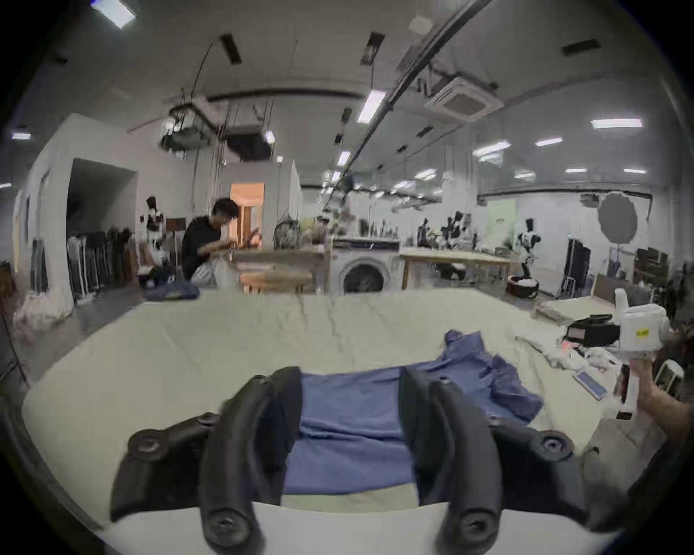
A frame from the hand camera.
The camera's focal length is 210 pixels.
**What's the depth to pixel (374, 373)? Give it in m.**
0.483

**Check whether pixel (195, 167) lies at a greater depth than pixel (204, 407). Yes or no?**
yes

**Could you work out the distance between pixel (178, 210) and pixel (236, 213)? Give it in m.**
4.675

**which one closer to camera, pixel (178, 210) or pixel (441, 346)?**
pixel (441, 346)

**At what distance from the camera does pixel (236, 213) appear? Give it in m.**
1.600

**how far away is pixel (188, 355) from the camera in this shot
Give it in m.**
0.437

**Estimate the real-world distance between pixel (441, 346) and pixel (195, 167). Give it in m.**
7.057

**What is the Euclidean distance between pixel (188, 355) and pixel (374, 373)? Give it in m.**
0.515

